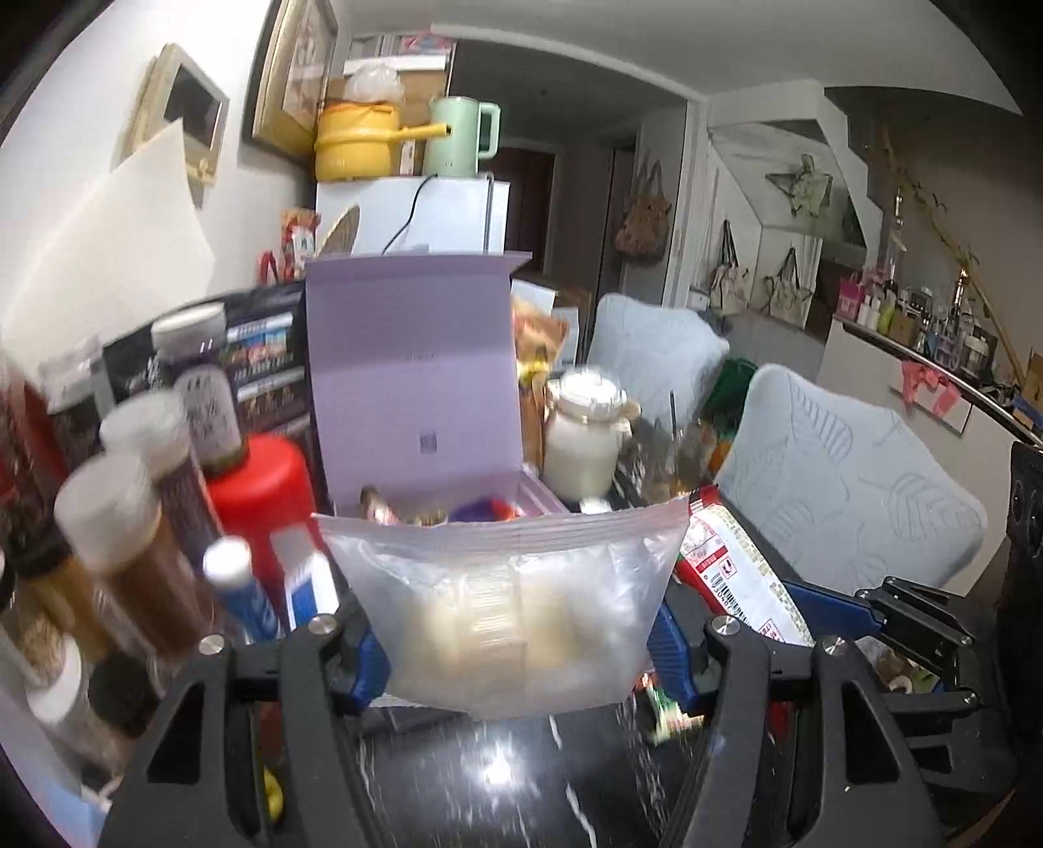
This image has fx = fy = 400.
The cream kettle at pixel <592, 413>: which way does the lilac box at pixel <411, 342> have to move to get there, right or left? right
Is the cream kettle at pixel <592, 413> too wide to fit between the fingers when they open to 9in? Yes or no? No.
